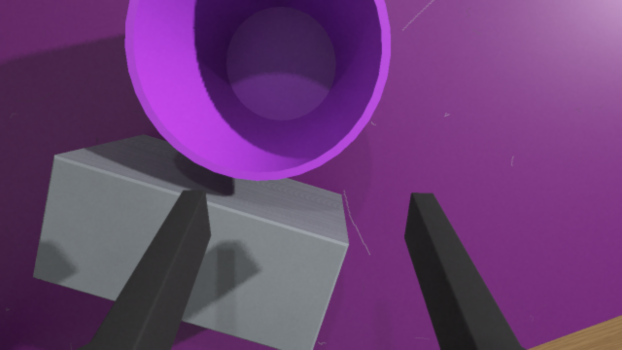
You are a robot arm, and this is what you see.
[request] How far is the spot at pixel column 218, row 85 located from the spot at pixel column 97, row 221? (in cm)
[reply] 8.6 cm
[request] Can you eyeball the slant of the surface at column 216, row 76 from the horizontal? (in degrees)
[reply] 80 deg
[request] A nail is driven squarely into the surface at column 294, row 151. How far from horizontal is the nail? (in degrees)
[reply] 10 deg
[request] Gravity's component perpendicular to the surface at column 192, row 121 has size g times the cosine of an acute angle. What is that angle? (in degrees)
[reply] 80 deg
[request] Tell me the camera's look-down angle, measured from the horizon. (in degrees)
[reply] 78 deg
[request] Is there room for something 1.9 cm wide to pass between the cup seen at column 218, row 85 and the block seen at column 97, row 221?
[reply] nope
